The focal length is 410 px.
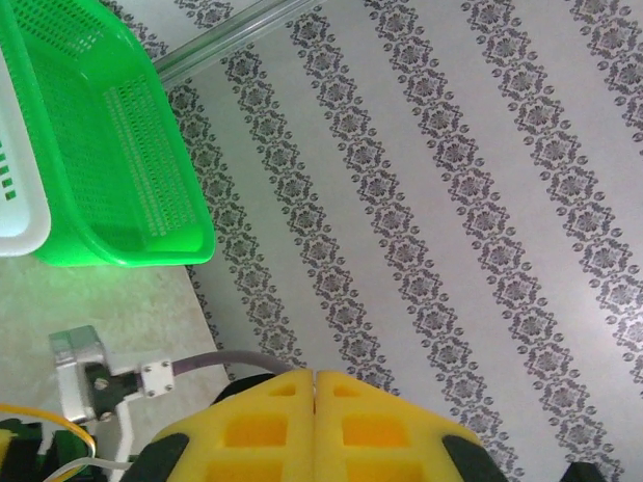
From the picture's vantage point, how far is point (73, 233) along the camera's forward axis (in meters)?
0.349

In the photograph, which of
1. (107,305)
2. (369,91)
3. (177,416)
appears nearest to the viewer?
(107,305)

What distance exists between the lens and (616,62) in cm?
61.1

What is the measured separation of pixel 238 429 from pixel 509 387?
2.252ft

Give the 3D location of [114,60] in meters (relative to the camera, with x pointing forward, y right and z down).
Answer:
(0.595, -0.307, -0.268)

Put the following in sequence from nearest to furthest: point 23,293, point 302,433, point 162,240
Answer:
point 302,433, point 23,293, point 162,240

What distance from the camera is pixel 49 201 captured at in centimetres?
34.8

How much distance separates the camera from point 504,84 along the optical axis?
644mm

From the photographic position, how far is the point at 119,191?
22.57 inches

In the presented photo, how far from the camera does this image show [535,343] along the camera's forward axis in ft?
2.103

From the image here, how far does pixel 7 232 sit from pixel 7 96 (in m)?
0.114

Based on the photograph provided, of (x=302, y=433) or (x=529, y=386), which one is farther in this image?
(x=529, y=386)

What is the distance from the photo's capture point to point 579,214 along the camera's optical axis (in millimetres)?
627

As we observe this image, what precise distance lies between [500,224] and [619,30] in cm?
32.8

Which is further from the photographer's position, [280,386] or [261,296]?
[261,296]

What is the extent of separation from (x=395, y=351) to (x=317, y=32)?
21.99 inches

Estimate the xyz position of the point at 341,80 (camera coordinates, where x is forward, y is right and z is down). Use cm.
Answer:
(69.5, 3.3, -27.3)

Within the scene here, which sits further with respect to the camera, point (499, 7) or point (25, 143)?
point (499, 7)

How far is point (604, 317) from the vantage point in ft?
2.040

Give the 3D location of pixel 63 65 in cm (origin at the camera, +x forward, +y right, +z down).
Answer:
(56.0, -36.2, -24.6)

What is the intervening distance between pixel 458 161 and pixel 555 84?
18.0 centimetres

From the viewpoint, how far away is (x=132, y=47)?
59.0 centimetres

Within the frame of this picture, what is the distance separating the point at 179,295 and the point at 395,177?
1.291 ft
